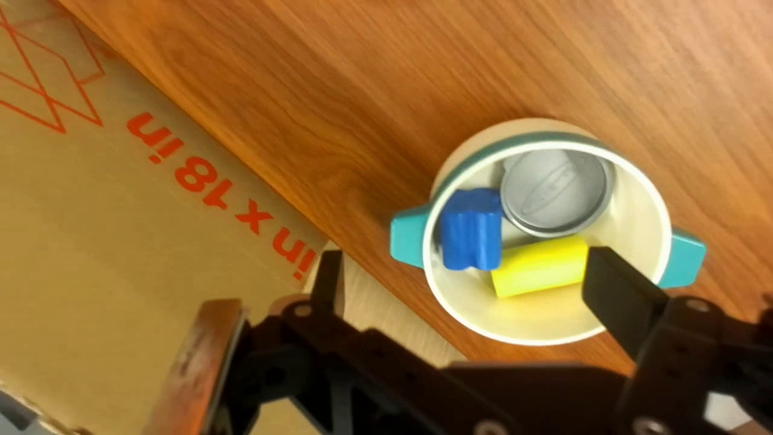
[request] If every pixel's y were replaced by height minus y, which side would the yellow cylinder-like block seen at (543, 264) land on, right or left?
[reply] right
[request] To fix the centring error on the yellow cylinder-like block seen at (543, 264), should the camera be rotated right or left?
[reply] right
